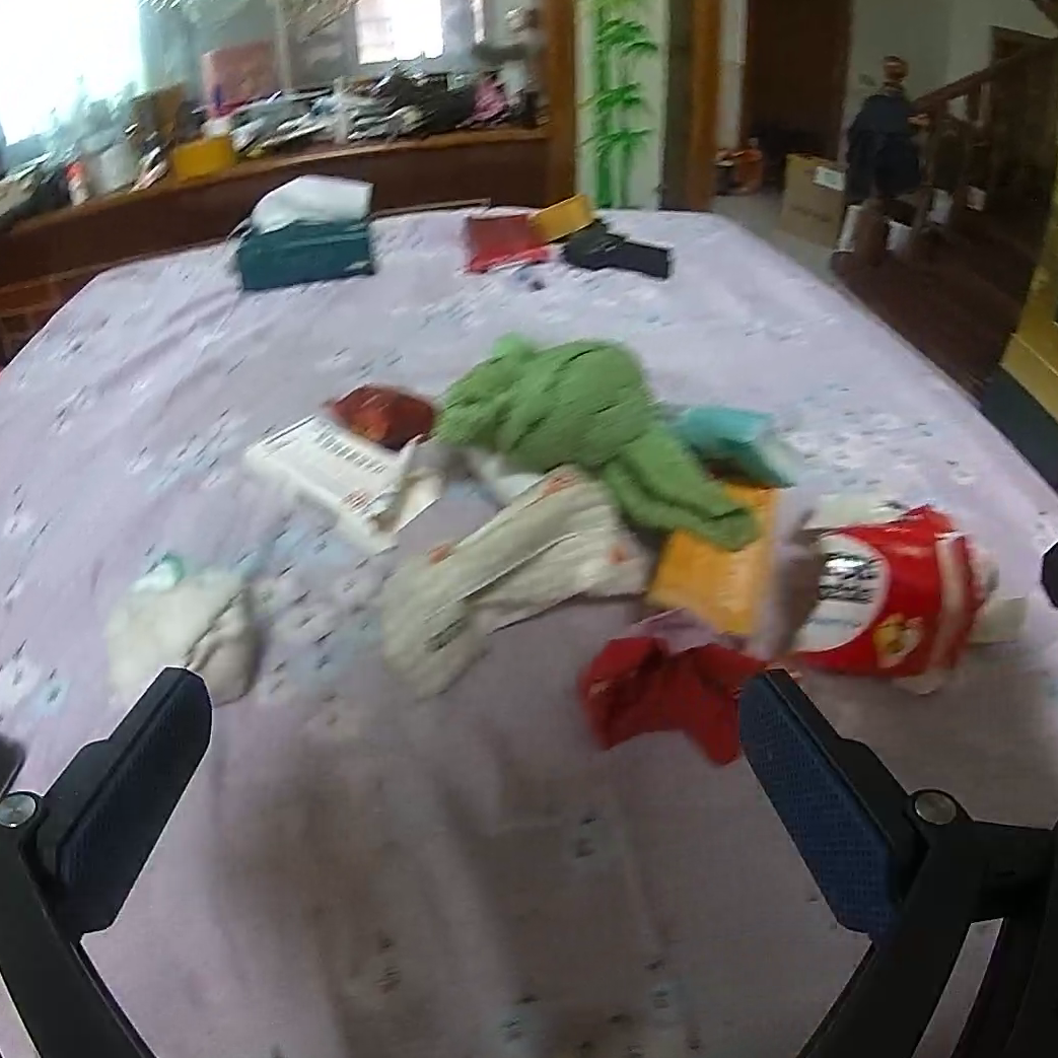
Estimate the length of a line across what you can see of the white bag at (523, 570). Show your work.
Real span ≈ 12.0 cm
Edge pixels: (379, 648), (621, 519)
Span in the image = √((621 − 379)² + (648 − 519)²) = 274 px
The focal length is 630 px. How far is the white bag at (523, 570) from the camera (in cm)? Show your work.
Depth = focal length × real span ÷ span in the image = 630 × 12.0 ÷ 274 = 27.6 cm
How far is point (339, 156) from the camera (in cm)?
84.0
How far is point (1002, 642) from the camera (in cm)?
23.0
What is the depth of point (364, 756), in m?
0.228
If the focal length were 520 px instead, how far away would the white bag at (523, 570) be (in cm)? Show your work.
Depth = focal length × real span ÷ span in the image = 520 × 12.0 ÷ 274 = 22.8 cm
